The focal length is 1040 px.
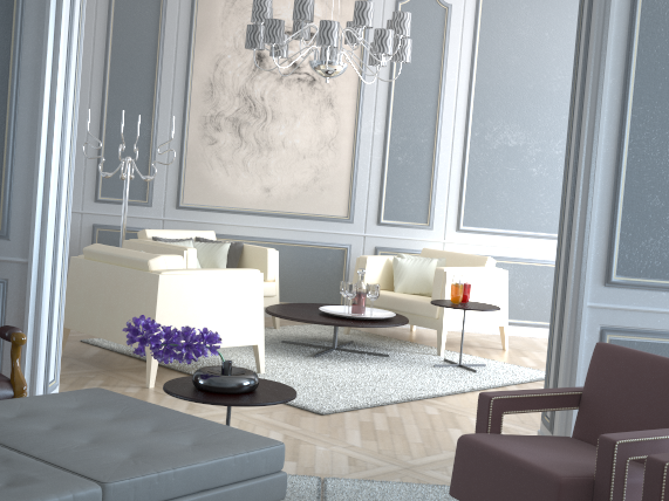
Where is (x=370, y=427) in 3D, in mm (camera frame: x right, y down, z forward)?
(159, 772, 4537)

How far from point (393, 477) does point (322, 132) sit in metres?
4.14

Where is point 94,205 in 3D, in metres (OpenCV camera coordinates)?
(-1.74, -0.33, 7.61)

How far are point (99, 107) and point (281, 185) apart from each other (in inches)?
56.3

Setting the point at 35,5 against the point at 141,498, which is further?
the point at 35,5

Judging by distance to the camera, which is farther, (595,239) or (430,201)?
(430,201)

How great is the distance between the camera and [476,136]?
7582 mm

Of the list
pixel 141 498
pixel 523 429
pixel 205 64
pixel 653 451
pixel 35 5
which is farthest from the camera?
pixel 205 64

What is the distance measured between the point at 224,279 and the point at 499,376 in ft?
5.68

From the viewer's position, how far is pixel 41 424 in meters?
2.79

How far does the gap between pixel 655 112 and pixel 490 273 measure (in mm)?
2952

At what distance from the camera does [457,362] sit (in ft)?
20.7

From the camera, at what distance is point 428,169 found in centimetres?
760

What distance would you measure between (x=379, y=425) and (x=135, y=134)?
148 inches

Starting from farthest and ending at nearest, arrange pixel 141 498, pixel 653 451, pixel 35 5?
pixel 35 5
pixel 653 451
pixel 141 498

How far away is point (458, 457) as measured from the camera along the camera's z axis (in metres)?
3.01

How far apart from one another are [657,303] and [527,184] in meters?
3.67

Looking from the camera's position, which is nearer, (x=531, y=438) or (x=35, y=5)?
(x=531, y=438)

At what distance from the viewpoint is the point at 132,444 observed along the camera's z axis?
2.65 meters

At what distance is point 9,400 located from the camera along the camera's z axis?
118 inches

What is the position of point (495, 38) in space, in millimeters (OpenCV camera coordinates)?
(1176, -1557, 7528)

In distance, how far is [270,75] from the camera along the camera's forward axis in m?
7.55

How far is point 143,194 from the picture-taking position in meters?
7.61
